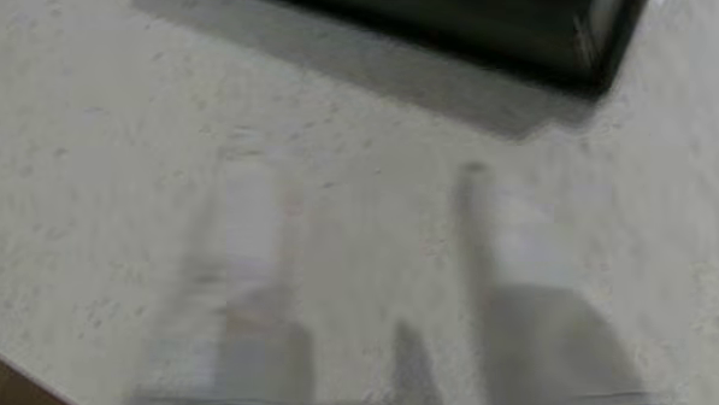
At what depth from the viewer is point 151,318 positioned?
30.7cm

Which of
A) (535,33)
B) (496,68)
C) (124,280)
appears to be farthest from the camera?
(124,280)

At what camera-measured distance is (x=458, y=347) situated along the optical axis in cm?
26.1

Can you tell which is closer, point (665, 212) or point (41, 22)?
point (665, 212)

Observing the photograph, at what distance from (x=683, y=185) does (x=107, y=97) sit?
0.222 metres

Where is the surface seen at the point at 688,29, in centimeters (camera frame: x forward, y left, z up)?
(24.4, -9.8, 5.2)

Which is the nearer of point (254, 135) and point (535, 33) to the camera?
point (535, 33)

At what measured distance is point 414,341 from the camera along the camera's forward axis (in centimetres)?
26.6

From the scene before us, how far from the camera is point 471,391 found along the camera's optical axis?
258 millimetres

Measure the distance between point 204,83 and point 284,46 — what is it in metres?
0.037

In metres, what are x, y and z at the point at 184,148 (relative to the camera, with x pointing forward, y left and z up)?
(0.307, 0.069, 0.021)

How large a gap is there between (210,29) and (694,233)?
189mm

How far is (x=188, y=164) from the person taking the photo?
1.004 feet

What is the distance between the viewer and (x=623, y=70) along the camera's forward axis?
0.818ft

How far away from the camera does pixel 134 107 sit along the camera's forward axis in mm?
318

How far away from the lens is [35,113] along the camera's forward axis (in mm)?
338

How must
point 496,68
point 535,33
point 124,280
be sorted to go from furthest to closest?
point 124,280
point 496,68
point 535,33

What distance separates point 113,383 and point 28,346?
4.8 centimetres

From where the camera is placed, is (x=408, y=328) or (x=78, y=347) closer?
(x=408, y=328)

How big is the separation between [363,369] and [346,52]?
0.113 metres

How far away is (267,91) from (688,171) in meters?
0.147

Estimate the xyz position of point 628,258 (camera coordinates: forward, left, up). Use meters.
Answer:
(0.244, -0.082, -0.017)

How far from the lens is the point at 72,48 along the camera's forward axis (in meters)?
0.333
